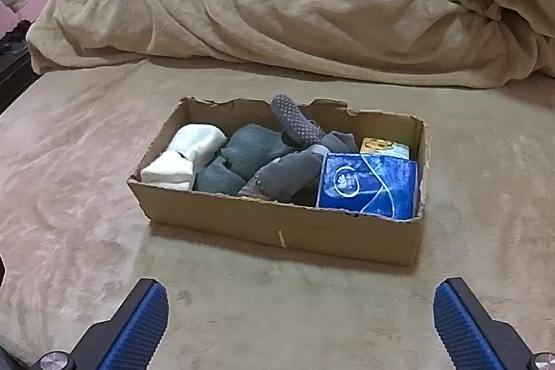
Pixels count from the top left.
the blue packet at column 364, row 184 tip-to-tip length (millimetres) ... 75
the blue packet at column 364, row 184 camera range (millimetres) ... 298
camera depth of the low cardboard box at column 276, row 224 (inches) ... 12.4
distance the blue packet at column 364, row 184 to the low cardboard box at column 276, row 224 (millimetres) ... 78
